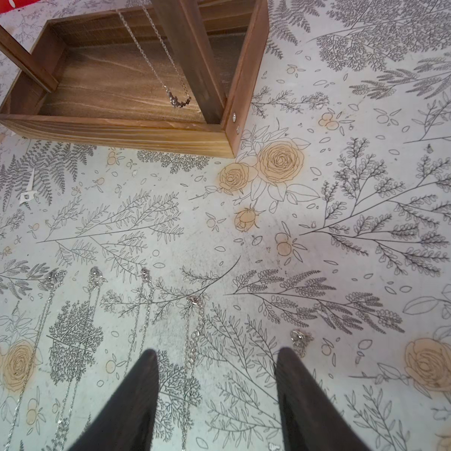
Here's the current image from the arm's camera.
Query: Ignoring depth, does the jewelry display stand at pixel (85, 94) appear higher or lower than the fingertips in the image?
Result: higher
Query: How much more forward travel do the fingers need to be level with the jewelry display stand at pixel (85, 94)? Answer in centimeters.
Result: 27.6 centimeters
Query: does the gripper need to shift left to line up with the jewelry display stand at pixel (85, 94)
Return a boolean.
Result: true
